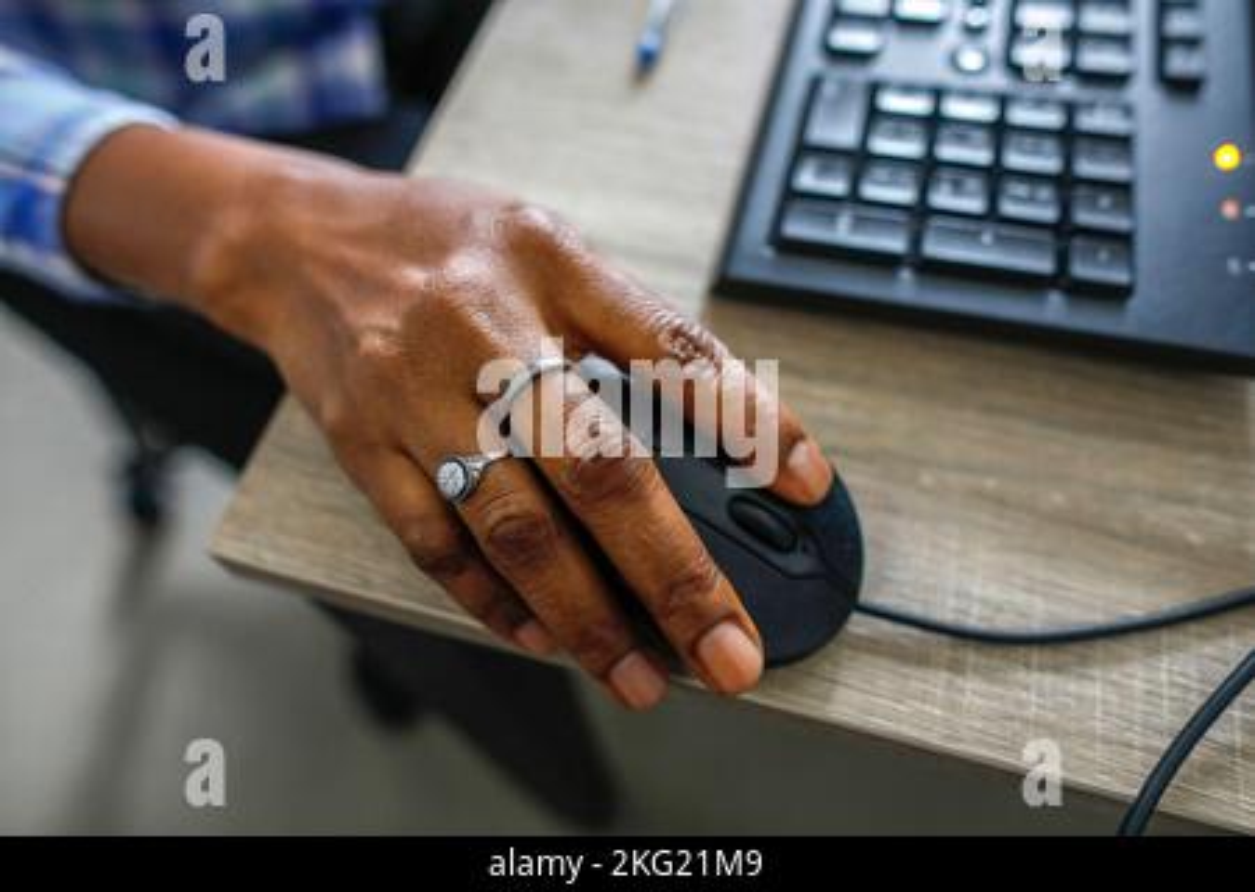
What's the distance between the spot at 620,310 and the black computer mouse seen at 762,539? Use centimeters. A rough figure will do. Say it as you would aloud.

Six centimetres

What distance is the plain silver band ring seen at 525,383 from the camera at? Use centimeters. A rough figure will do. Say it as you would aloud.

Thirty-two centimetres

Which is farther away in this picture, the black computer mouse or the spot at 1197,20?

The spot at 1197,20

